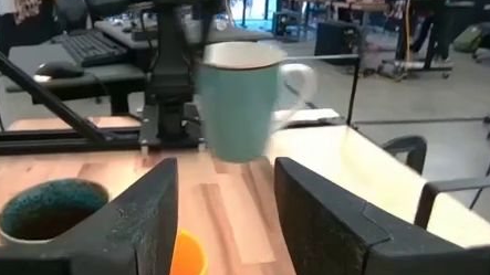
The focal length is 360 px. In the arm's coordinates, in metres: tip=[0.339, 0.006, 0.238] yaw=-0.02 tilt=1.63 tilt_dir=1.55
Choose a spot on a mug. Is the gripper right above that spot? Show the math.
Mug: pixel (241, 70)
Where the gripper would land: below the image
Gap right in the image ≈ 0.033 m
Gap up in the image ≈ 0.242 m
Image right, in the arm's axes = (cos(yaw), sin(yaw)) = (cos(-0.02), sin(-0.02)) = (1.000, -0.020)
Image up, in the arm's axes = (-sin(yaw), cos(yaw)) = (0.020, 1.000)
Move = gap right × image right + gap up × image up = 0.033 × (1.000, -0.020) + 0.242 × (0.020, 1.000) = (0.038, 0.241) m
Goal = tip + move = (0.339, 0.006) + (0.038, 0.241) = (0.377, 0.247) m
Length of the move = √(0.038² + 0.241²) = 0.244 m
Lined up (within 0.02 m)? 0.244 ≥ 0.02, so no
